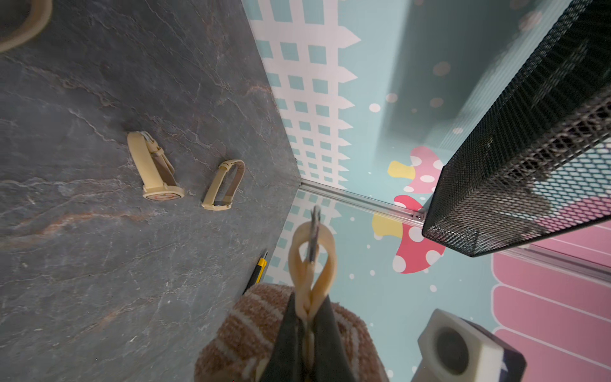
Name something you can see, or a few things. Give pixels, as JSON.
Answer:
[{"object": "watch", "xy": [312, 261]}]

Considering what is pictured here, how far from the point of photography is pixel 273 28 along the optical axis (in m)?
0.341

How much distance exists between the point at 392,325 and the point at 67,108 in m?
0.745

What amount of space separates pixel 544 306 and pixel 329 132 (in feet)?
2.380

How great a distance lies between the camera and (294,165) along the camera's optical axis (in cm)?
64.1

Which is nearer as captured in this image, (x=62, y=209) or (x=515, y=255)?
(x=62, y=209)

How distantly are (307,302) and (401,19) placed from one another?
33.5 cm

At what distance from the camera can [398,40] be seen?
29.6cm

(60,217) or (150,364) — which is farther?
(150,364)

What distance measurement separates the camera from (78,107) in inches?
6.25

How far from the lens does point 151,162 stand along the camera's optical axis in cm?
19.6

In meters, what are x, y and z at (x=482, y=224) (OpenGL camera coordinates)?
(0.224, -0.047, -0.274)

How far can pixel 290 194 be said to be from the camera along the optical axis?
2.191ft

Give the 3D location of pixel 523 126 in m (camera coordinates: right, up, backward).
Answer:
(0.183, 0.047, -0.181)

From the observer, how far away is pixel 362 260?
0.686m

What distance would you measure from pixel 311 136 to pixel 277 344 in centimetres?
51.8

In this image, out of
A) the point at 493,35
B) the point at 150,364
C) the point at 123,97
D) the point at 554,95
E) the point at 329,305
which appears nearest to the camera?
the point at 329,305

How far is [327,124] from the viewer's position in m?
0.497
